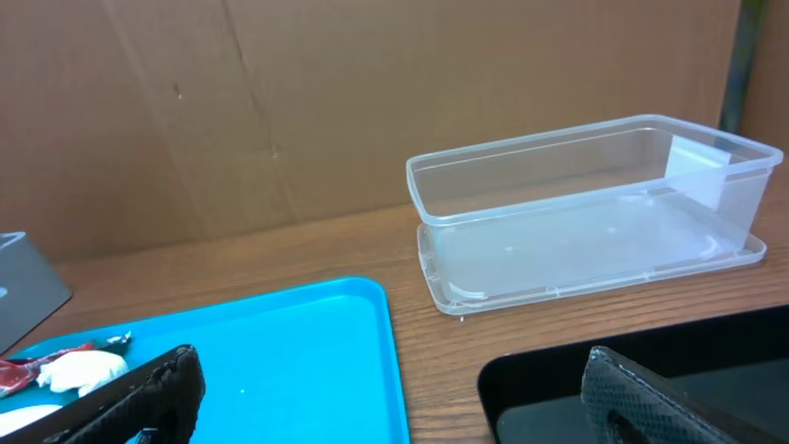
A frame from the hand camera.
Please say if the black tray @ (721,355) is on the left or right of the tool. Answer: right
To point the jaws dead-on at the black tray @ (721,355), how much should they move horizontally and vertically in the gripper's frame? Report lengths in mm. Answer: right 231 mm; down 130 mm
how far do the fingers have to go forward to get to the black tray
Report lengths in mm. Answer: roughly 143 mm
